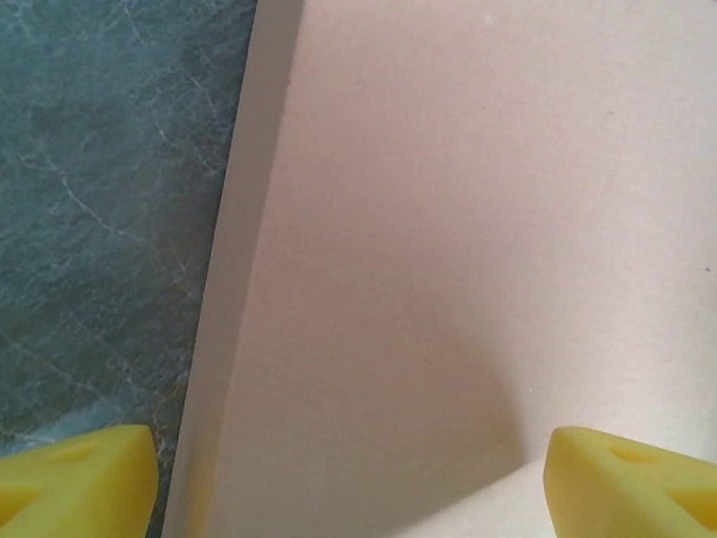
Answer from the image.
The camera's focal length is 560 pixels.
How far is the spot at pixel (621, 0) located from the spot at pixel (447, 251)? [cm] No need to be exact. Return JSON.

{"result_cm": 6}

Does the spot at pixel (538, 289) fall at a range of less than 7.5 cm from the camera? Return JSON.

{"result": false}

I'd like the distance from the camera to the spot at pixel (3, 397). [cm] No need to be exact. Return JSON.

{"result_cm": 10}

